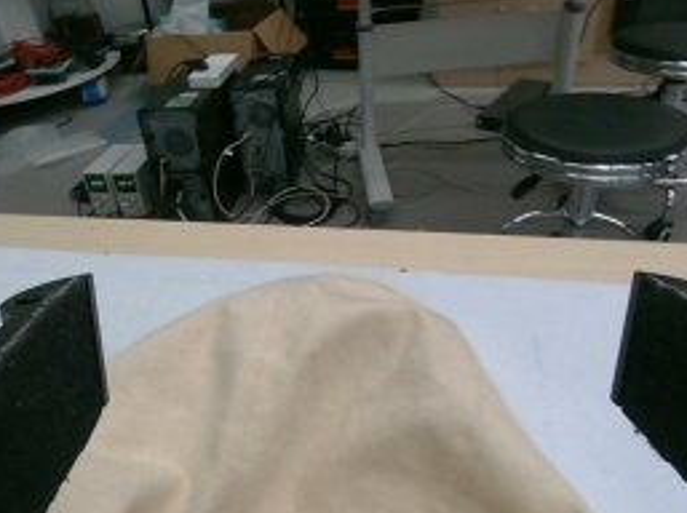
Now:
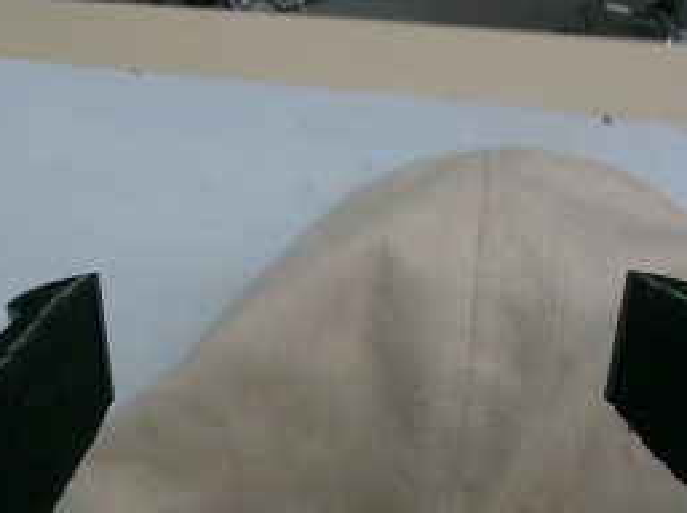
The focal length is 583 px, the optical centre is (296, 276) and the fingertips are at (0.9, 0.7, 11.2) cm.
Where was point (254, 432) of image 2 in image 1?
[144, 397]
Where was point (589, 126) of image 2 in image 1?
[391, 274]
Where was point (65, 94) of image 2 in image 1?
[56, 268]
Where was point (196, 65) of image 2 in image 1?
[149, 250]
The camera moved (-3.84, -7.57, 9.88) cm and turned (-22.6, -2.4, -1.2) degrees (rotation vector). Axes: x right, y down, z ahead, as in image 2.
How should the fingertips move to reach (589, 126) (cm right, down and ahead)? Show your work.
Same point in image 1: (391, 274)
Lens distortion: small
With the camera's turn undone = (391, 274) rotated by (22.6, 2.4, 1.2) degrees = (428, 32)
Parallax in x = 428 - 589 = -161 px
Pixels from centre = 428 - 296 = 132 px
Depth = (focal length * move right - pixels from centre * move ahead) / parallax = (583 * (-3.84) - 132 * 9.88) / (-161) = (-2238.72 - 1304.16) / (-161) = -3542.88 / (-161) = 22.0 cm
Right of the camera = (x - centre x) * depth / focal length = (589 - 296) * 22.0 / 583 = 11.1 cm
Down from the camera = (y - centre y) * depth / focal length = (126 - 276) * 22.0 / 583 = -5.7 cm
Offset = (right, down, depth) - fingertips = (11.1, -5.7, 22.0) - (0.9, 0.7, 11.2) = (10.2, -6.4, 10.8) cm
Is that point where the fingertips would close? no
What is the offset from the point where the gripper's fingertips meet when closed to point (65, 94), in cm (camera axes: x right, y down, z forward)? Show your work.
Same point in image 1: (56, 268)
Lens distortion: small
With the camera's turn undone = (56, 268) rotated by (22.6, 2.4, 1.2) degrees = (67, 21)
Parallax in y = 21 - 94 = -73 px
Pixels from centre = 21 - 276 = -255 px
Depth = (focal length * move down - pixels from centre * move ahead) / parallax = (583 * (-7.57) - (-255) * 9.88) / (-73) = (-4413.31 - (-2519.4)) / (-73) = -1893.91 / (-73) = 25.9 cm
Right of the camera = (x - centre x) * depth / focal length = (65 - 296) * 25.9 / 583 = -10.3 cm
Down from the camera = (y - centre y) * depth / focal length = (94 - 276) * 25.9 / 583 = -8.1 cm
Offset = (right, down, depth) - fingertips = (-10.3, -8.1, 25.9) - (0.9, 0.7, 11.2) = (-11.2, -8.8, 14.7) cm
Is that point where the fingertips would close? no
